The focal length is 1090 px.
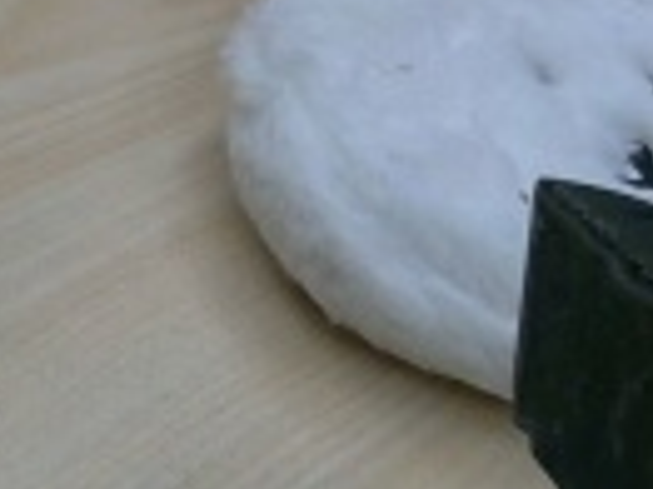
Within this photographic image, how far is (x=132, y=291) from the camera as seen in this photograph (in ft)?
0.598

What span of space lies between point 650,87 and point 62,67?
0.120 m

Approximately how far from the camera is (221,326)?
7.26 inches

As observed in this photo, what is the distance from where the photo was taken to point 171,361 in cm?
17.6

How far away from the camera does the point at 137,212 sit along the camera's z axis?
0.195 meters

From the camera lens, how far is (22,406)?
0.527 ft

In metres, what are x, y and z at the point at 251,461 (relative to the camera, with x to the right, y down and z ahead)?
(-0.012, 0.033, 0.169)

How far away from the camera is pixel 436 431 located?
7.31 inches

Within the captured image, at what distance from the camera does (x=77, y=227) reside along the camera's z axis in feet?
0.615

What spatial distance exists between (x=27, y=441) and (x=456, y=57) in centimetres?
10.9

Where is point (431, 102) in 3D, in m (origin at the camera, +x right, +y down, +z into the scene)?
(0.018, -0.026, 0.200)

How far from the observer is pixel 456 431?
0.614ft

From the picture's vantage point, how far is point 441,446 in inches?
7.24

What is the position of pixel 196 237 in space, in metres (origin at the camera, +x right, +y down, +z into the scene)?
(-0.024, -0.001, 0.196)
